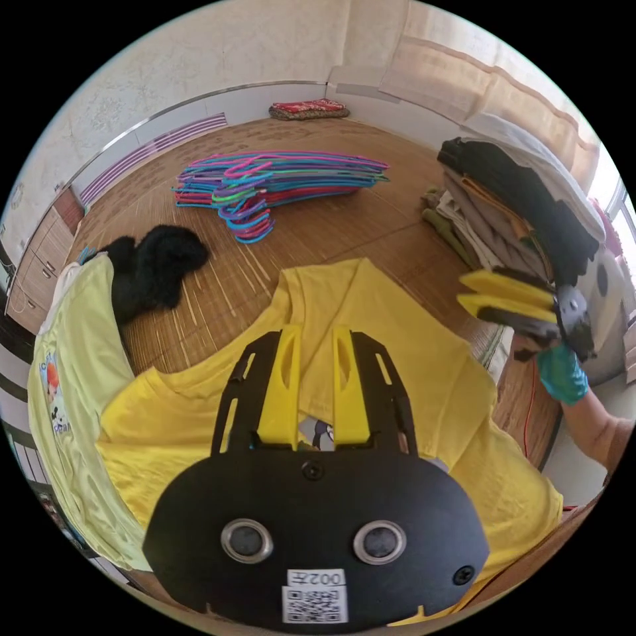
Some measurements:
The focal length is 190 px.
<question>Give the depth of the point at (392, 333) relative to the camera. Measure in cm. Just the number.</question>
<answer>26.4</answer>
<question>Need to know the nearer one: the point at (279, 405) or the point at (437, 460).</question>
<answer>point at (279, 405)</answer>
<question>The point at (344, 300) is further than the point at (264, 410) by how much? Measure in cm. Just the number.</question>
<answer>21.3</answer>
